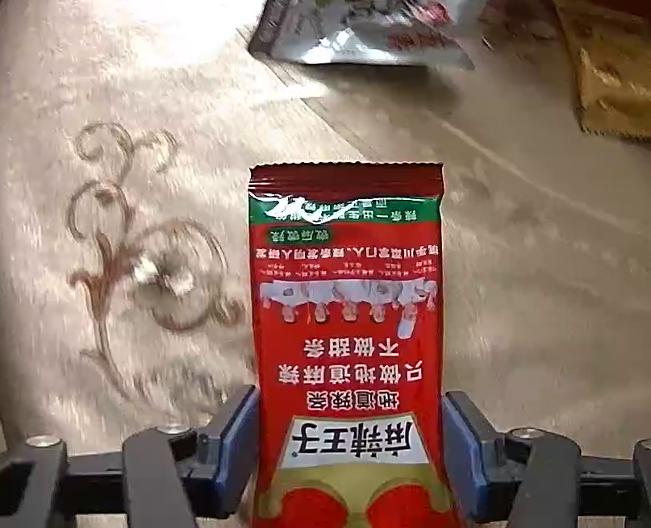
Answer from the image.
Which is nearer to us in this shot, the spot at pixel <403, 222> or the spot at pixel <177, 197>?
The spot at pixel <403, 222>

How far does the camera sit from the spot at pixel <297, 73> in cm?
21.0 cm

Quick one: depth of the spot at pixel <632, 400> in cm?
16.6 cm

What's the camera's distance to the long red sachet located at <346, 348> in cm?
14.3 cm

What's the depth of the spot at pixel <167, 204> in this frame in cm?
18.6 cm

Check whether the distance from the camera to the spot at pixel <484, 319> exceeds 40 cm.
No

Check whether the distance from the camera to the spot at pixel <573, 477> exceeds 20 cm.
No

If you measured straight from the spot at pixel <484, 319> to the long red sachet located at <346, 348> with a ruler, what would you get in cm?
5.3 cm

